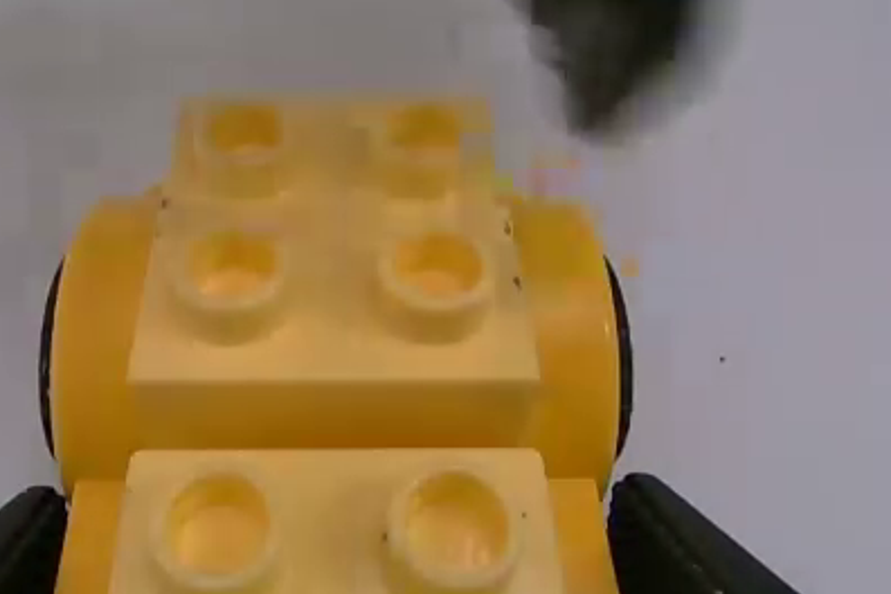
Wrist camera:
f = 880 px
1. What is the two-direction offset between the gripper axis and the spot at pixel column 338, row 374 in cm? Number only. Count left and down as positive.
(+0.0, -3.0)
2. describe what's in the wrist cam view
A close-up of yellow toy-brick-style pieces with hollow studs on a pale surface, with dark gripper-like parts at the bottom corners and a blurry dark object at the top.
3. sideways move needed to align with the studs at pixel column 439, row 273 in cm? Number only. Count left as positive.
-0.9
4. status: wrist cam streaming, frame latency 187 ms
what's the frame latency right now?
187 ms
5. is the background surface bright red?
no, it's pale grey
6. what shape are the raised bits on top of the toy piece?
They're short round cylinders with hollow centers.
